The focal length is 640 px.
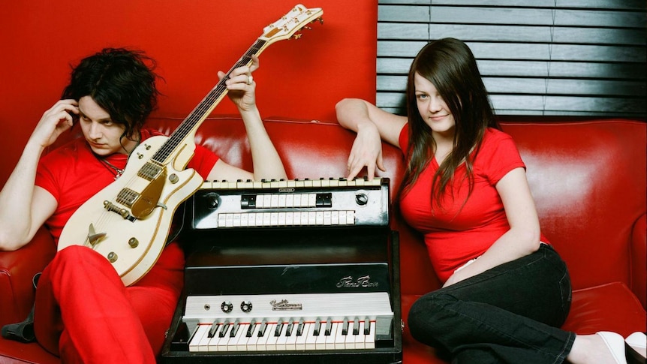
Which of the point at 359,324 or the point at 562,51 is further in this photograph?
the point at 562,51

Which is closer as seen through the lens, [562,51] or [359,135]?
[359,135]

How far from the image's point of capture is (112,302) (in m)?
1.54

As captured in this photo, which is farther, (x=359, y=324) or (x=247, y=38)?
(x=247, y=38)

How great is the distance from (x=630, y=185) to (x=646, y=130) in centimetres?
23

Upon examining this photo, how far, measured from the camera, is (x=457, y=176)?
6.69 feet

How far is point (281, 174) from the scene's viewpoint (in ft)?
7.20

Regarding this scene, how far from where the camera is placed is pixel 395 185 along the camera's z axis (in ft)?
7.52

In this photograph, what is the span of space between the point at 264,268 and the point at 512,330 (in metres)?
0.67

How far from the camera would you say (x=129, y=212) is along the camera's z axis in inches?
72.6

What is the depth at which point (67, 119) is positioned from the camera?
2039 mm

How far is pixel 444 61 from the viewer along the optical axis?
1970 mm

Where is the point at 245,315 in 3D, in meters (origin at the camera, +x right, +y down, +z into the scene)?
(-0.21, 0.36, 1.71)

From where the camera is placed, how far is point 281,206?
1.79 meters

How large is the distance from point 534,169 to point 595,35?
689mm

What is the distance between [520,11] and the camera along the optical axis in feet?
8.37

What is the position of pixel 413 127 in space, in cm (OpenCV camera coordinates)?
(30, -18, 216)

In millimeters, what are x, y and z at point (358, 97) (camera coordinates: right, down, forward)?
(147, -358, 2691)

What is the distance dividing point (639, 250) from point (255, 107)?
1.40 m

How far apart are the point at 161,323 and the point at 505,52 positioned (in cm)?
169

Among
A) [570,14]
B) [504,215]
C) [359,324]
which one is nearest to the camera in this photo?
[359,324]

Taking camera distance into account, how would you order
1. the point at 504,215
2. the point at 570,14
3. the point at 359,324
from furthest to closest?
the point at 570,14
the point at 504,215
the point at 359,324

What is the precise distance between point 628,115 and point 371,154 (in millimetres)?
1226
